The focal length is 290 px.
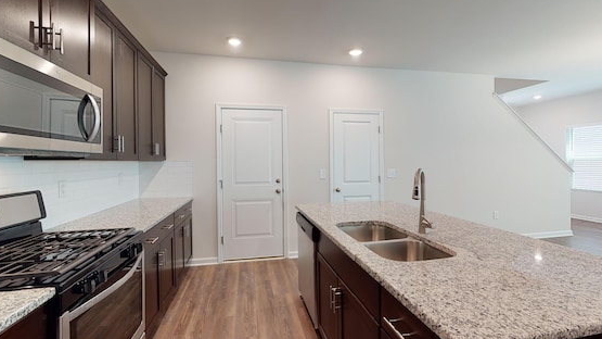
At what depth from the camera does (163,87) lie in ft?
11.1

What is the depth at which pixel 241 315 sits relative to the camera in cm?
240

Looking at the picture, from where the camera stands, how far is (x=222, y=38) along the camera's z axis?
3.03m

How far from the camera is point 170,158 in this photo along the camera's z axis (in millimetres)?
3456

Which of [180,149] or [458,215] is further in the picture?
[458,215]

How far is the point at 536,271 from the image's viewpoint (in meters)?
1.06

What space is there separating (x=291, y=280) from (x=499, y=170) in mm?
3703

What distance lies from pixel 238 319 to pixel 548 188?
204 inches

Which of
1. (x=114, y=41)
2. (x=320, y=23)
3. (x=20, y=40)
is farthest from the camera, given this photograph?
(x=320, y=23)

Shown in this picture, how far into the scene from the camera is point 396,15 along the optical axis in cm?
263

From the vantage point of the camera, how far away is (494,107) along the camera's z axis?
4.46 metres

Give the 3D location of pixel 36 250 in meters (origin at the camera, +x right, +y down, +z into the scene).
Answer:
(-1.19, 0.36, 1.29)

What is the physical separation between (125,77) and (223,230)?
2.03 meters

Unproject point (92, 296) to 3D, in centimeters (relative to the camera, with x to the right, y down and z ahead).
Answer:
(-83, 50, 114)

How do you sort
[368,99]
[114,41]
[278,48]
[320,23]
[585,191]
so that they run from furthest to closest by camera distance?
[585,191], [368,99], [278,48], [320,23], [114,41]

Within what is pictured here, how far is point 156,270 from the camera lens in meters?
2.09

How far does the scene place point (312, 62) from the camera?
12.5ft

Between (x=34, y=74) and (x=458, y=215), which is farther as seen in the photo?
(x=458, y=215)

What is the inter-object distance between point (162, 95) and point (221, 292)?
2.31m

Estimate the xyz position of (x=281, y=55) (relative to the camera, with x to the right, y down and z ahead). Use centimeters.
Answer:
(-25, -141, 354)

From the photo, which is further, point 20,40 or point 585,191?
point 585,191

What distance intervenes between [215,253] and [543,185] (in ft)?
17.0

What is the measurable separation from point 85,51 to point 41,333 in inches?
51.8
